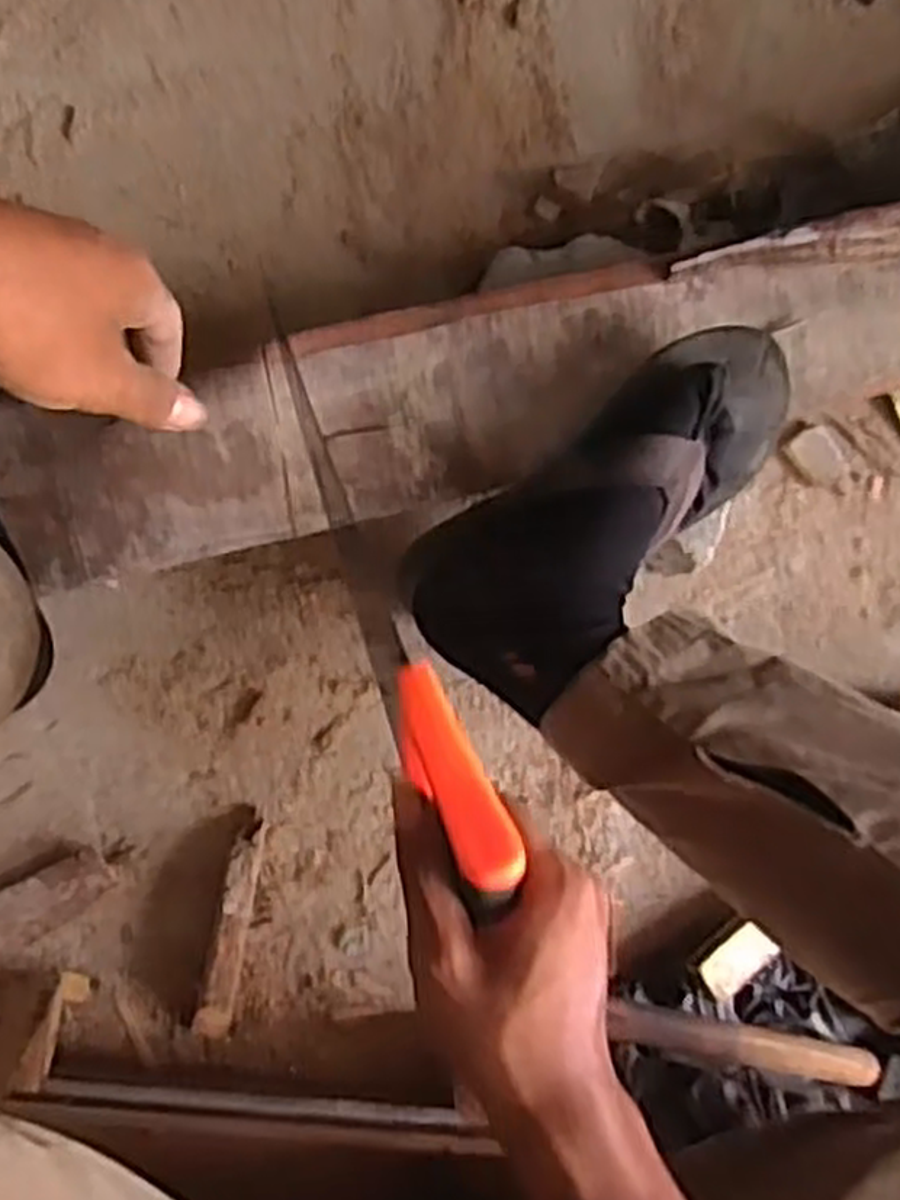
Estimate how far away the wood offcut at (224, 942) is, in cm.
69.2
